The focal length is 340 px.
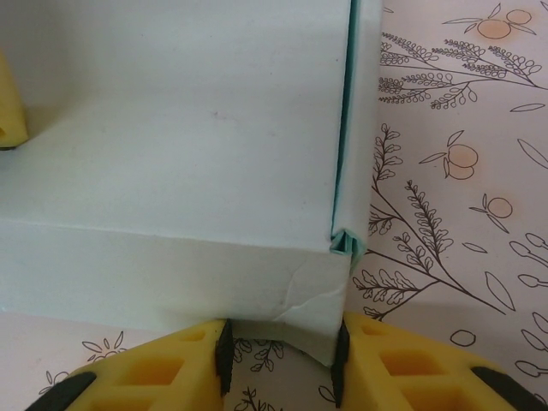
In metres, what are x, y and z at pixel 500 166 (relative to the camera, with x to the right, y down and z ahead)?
(0.073, -0.013, 0.107)

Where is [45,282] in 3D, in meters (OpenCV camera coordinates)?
(-0.066, 0.022, 0.094)

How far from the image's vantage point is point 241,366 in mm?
96

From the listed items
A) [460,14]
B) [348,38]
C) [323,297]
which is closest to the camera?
[323,297]

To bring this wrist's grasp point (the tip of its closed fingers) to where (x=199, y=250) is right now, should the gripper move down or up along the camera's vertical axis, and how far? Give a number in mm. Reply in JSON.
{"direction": "up", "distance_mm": 26}

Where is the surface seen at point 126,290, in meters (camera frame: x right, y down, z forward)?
(-0.040, 0.023, 0.090)

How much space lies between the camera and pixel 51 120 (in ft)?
0.295

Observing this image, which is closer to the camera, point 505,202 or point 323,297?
point 323,297

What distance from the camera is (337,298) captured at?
0.075 metres

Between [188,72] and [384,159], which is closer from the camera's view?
[188,72]

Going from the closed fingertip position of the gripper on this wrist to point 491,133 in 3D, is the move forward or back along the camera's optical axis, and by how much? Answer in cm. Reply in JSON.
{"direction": "forward", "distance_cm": 1.9}

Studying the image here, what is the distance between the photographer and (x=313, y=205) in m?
0.073

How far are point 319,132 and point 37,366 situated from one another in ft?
0.373

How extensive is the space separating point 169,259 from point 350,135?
5.1 cm

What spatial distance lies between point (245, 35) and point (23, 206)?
75 millimetres

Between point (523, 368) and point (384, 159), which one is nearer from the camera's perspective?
point (523, 368)

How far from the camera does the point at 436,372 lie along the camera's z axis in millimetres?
64

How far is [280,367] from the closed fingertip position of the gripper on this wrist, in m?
0.011

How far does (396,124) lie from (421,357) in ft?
0.262

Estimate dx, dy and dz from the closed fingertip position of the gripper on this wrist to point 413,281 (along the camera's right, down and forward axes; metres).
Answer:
(0.039, -0.013, 0.005)

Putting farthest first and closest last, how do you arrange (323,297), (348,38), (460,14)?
(460,14), (348,38), (323,297)

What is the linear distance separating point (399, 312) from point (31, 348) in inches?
4.62

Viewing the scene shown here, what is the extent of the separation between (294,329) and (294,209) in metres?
0.034

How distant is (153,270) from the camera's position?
81mm

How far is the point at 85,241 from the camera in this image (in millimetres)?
78

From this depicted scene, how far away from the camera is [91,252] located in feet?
0.264

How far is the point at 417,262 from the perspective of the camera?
100 millimetres
